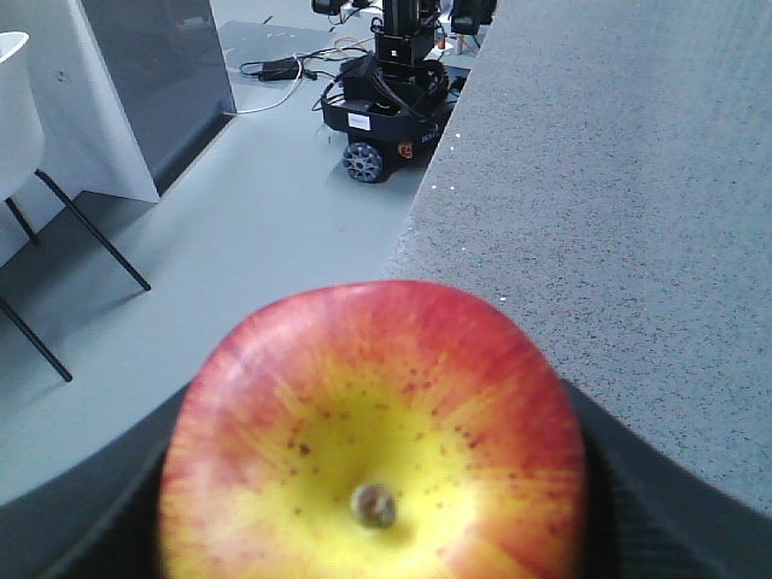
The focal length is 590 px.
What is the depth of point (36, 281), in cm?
191.6
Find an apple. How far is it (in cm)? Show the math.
Position in the image: (373, 422)
Opposite edges: (175, 429), (579, 429)
Apparent size = 579 - 175 = 404 px
Actual size ≈ 5.9 cm
Depth = focal length × actual size / apparent size = 590 × 5.9 / 404 = 8.6 cm
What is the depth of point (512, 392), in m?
0.087
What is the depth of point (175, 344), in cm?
169.8
